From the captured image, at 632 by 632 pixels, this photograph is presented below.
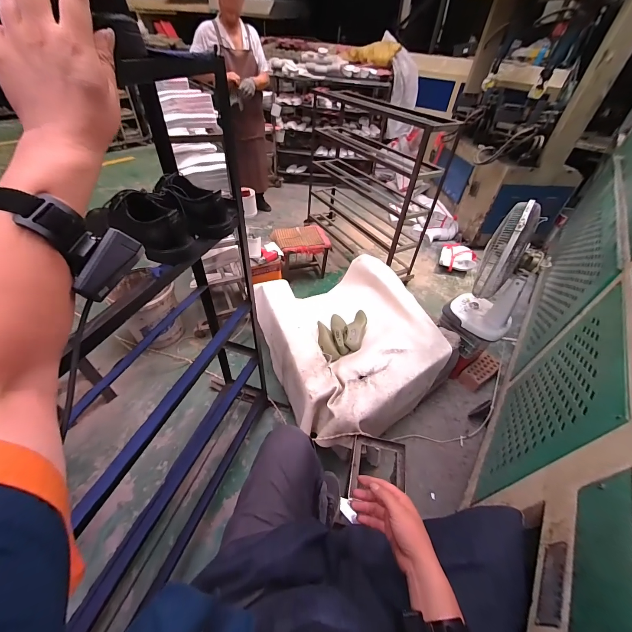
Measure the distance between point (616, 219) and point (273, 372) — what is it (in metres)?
1.663

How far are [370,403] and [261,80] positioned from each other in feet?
7.658

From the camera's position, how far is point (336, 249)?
243.4 cm

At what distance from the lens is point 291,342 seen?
4.112 feet

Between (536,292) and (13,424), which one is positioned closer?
(13,424)

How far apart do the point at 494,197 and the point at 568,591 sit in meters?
2.427

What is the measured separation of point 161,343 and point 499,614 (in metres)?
1.662

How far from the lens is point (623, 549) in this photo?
0.405 meters

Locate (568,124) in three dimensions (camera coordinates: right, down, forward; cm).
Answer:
(167.4, -126.6, 189.1)

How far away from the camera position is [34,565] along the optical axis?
156 mm

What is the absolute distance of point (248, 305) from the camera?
36.25 inches

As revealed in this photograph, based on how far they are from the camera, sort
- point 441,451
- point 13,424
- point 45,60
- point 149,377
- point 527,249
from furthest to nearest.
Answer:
1. point 149,377
2. point 441,451
3. point 527,249
4. point 45,60
5. point 13,424

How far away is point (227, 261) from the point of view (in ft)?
5.198

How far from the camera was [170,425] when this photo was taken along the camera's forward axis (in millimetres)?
1308

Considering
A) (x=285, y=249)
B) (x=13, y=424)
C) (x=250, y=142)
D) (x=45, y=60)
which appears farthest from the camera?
(x=250, y=142)

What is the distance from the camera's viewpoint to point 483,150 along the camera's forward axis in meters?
2.204

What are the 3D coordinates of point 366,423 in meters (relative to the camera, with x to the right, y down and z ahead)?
(0.191, 0.409, 1.090)

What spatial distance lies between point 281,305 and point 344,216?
1430 mm

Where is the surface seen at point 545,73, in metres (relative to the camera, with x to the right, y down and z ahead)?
(1.545, -1.633, 1.927)

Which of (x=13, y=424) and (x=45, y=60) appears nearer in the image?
(x=13, y=424)

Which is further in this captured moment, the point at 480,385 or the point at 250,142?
the point at 250,142

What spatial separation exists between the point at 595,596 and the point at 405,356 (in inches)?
34.99

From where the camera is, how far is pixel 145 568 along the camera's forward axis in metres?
0.953
